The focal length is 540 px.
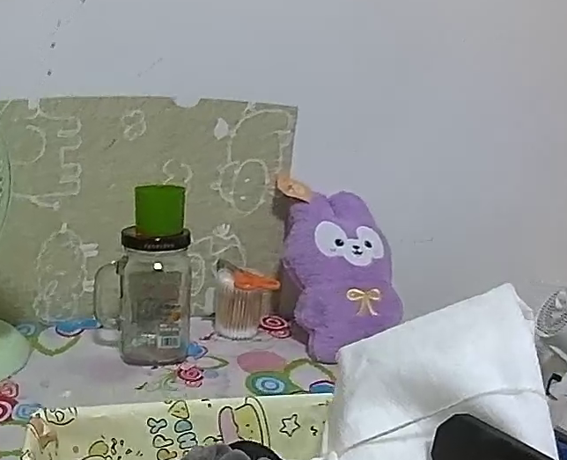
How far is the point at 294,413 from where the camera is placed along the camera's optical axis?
32.7cm

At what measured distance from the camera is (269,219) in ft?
2.34

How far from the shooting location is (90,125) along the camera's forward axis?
2.022 ft

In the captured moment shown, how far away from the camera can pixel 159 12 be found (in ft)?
2.00

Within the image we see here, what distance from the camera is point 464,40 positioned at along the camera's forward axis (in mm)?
741

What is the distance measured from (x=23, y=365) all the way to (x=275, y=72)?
0.46m

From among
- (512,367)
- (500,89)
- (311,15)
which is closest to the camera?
(512,367)

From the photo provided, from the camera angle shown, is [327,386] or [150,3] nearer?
[327,386]

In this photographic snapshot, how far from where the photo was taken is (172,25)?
0.62 metres

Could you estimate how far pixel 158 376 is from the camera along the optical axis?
530 mm

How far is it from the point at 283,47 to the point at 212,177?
0.631 ft

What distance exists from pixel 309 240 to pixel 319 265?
0.04 metres

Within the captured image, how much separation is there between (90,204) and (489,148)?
578 millimetres

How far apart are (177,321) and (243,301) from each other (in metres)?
0.11

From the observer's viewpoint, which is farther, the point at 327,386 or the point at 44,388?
the point at 327,386

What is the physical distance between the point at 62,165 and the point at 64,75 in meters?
0.11

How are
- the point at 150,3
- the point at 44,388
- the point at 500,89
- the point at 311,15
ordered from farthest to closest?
the point at 500,89
the point at 311,15
the point at 150,3
the point at 44,388

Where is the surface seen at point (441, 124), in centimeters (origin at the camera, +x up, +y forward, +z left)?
(16.3, 76.1, -22.9)

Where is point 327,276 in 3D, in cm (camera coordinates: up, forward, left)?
(-5.3, 62.6, -5.0)

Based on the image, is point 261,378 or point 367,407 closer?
point 367,407

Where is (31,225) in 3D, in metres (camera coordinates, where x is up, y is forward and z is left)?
(0.017, 0.616, 0.303)

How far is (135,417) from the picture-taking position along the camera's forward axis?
0.960ft

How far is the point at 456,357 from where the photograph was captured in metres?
0.14
